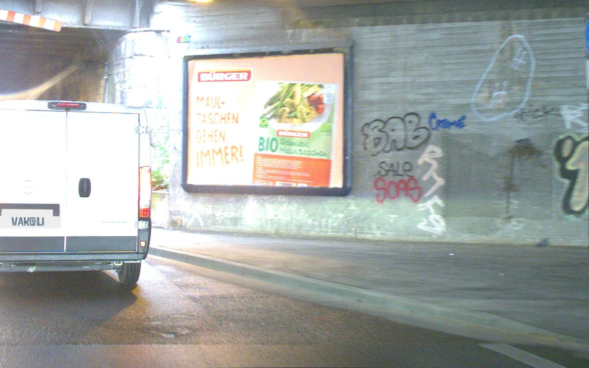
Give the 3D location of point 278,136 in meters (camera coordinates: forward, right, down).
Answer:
(20.60, -0.29, -0.85)

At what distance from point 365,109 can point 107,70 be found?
30.5ft

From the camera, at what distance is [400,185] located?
1940 centimetres

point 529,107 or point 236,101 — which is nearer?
point 529,107

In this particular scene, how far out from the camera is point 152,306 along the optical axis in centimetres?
1156

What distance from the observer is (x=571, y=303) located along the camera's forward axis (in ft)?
35.7

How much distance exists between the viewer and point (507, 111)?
60.3 feet

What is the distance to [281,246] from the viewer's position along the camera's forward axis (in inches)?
734

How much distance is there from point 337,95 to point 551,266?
651 cm

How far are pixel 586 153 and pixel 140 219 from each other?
8828 mm

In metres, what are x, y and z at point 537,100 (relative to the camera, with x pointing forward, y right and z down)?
(18.14, 4.23, -1.37)

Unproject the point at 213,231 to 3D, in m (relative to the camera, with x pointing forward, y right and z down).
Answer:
(21.44, -1.62, 1.05)

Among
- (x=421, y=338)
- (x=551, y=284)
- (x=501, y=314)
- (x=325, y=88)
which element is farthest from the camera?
(x=325, y=88)

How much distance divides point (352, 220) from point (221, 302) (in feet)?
27.2

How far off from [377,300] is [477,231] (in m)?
7.46

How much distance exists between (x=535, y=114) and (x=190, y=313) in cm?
925

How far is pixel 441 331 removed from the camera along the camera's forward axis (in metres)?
10.0

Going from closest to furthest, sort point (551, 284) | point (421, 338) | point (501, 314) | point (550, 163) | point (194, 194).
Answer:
point (421, 338)
point (501, 314)
point (551, 284)
point (550, 163)
point (194, 194)

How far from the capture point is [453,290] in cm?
1199

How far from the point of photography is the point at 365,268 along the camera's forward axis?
1442cm

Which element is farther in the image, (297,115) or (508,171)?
(297,115)

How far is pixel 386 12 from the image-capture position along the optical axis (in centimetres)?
1950
